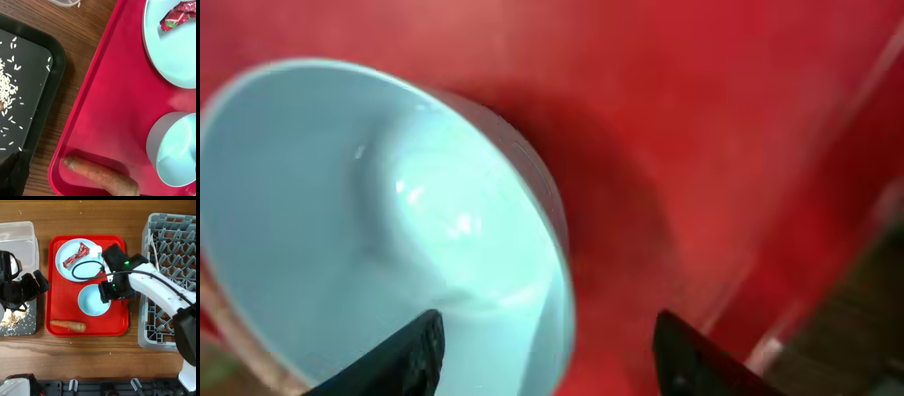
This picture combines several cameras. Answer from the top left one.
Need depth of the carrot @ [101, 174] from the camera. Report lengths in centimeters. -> It's about 24.0 centimeters away.
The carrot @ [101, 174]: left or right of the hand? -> The answer is left.
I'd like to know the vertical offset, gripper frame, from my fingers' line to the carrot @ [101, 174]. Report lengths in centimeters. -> Shift 12.6 centimeters down to line up.
